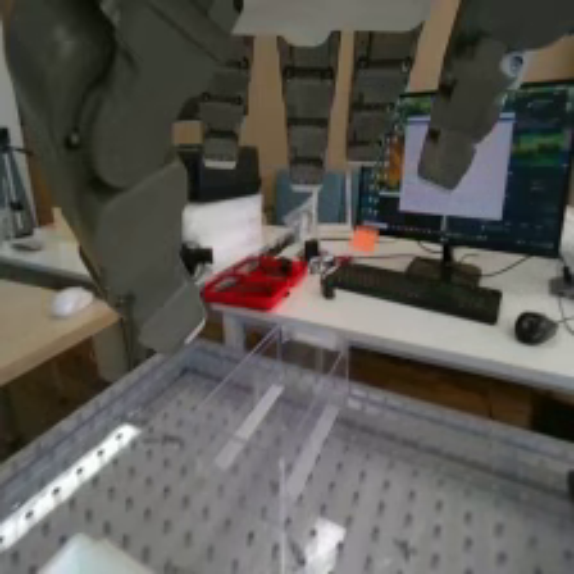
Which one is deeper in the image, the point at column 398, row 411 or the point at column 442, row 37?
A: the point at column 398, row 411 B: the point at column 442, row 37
B
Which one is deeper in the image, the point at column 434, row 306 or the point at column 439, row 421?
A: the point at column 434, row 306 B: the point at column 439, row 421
A
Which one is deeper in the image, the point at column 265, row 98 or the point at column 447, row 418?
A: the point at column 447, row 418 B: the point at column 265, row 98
B
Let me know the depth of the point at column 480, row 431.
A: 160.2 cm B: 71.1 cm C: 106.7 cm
B
